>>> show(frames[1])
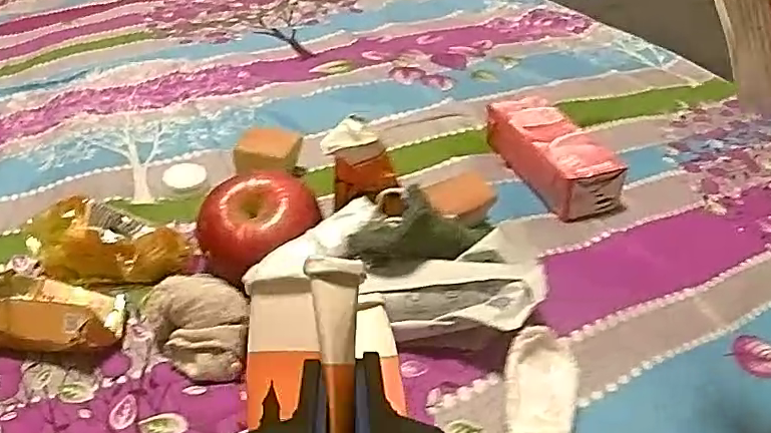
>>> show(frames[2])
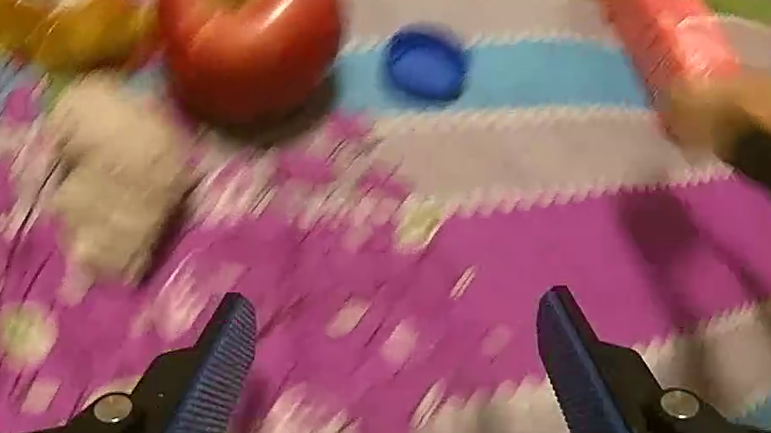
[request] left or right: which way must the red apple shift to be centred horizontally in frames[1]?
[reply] Right
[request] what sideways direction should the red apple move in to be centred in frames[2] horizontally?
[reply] Right
